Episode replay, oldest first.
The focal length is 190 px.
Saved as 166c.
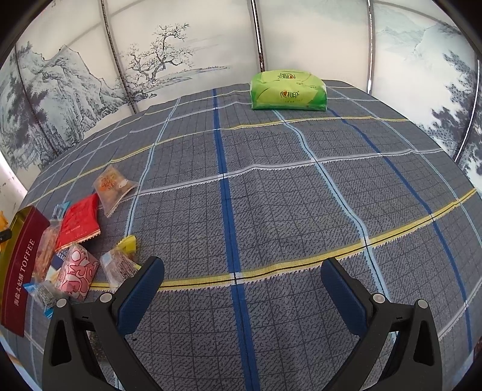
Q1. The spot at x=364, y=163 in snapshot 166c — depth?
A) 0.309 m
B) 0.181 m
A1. B

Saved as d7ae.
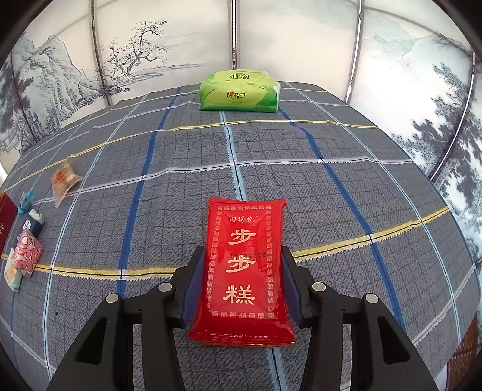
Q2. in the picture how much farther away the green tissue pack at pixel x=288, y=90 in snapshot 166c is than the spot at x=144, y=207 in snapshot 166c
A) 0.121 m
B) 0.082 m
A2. B

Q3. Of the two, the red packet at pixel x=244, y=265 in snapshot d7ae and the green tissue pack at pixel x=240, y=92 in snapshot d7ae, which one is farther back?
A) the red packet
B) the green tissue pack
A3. B

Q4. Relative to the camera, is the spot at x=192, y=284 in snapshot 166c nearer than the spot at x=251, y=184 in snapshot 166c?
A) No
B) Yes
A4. B

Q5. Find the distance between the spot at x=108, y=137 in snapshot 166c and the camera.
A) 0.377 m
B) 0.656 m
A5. A

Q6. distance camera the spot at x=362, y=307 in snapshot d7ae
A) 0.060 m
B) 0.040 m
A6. A

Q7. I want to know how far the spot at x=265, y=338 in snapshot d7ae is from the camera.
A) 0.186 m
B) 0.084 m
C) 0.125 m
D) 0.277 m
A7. B

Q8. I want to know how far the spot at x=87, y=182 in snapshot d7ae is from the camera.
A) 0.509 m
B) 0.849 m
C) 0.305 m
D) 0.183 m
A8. D

